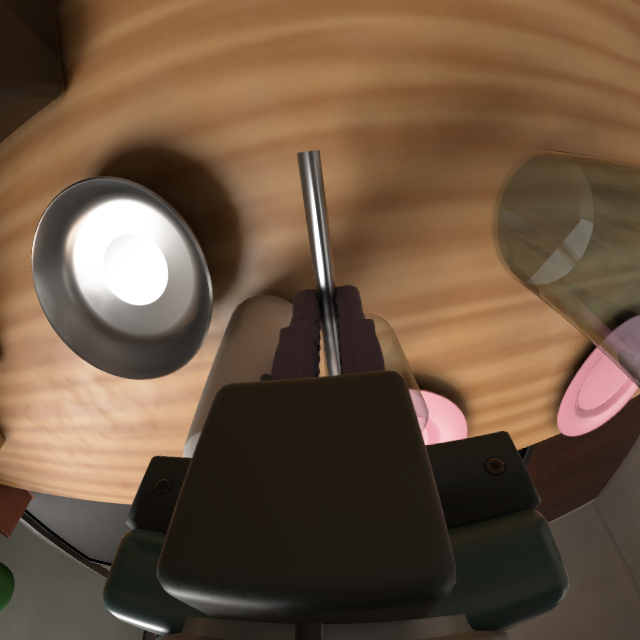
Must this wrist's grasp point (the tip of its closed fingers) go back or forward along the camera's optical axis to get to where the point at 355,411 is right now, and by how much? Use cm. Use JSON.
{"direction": "back", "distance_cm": 12.5}

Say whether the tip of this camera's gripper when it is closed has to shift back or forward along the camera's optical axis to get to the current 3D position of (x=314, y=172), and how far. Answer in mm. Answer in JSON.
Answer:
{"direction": "back", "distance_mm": 40}

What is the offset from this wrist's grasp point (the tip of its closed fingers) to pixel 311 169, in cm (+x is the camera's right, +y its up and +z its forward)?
(-0.8, 5.4, -4.1)

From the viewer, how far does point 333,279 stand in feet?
0.51

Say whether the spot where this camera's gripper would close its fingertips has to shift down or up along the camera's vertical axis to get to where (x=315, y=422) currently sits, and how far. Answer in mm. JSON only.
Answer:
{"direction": "down", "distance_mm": 23}

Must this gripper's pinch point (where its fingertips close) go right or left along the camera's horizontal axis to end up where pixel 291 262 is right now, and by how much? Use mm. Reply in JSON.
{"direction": "left", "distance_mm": 25}

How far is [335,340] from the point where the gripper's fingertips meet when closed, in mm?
20

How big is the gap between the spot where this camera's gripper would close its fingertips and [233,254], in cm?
9.5

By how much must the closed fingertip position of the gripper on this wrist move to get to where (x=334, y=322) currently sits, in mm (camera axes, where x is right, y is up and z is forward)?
(3, -11, -5)

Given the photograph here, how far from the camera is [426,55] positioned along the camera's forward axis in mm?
159

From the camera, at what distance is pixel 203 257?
7.02 inches

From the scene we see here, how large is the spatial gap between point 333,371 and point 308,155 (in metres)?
0.11

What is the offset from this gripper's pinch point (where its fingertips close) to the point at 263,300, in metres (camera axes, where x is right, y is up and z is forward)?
(-0.045, 0.005, 0.064)

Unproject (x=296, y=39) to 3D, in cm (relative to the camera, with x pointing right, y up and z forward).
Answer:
(-1.5, 17.9, 15.4)

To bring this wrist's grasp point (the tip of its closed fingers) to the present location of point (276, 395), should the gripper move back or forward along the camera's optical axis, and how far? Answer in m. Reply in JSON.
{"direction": "back", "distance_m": 0.121}

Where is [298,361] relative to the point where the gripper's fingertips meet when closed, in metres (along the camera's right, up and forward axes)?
(-0.011, -0.023, -0.059)

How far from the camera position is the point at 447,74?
166 millimetres

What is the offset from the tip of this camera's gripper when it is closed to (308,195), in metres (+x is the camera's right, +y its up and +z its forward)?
(-0.009, 0.044, -0.035)
